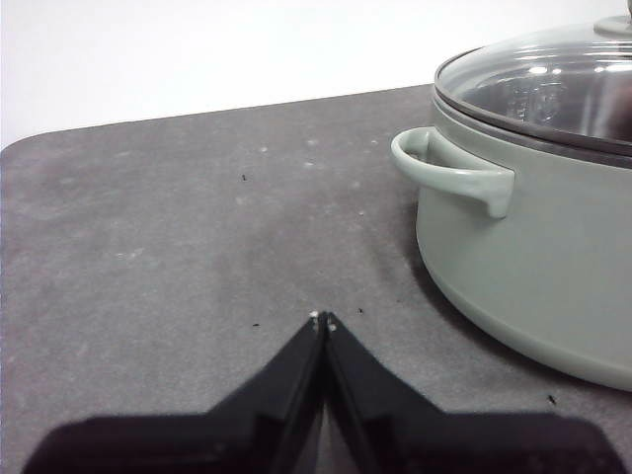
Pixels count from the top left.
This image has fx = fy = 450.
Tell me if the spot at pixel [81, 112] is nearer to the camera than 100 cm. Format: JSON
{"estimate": true}
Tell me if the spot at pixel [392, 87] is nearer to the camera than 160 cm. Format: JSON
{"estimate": true}
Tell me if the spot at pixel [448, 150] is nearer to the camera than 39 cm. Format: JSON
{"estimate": true}
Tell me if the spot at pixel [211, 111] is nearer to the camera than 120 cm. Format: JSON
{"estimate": true}
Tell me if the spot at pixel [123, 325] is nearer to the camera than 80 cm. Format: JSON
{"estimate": true}
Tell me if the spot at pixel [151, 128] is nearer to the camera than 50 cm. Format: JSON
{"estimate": false}
